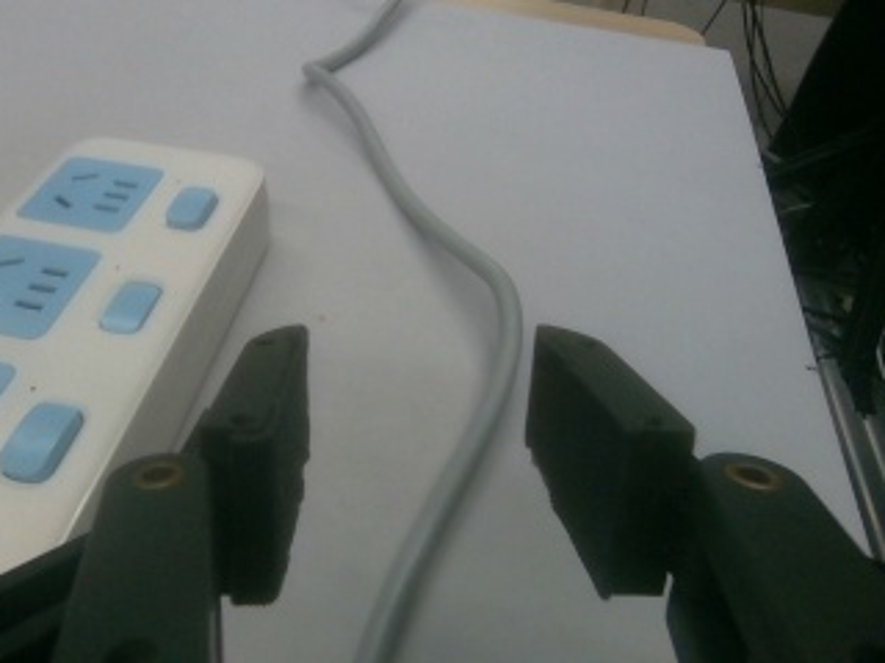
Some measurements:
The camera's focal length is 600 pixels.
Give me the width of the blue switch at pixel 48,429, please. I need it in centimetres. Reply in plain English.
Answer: 1.8 centimeters, roughly.
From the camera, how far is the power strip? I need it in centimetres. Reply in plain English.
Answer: Its depth is about 14.0 centimeters.
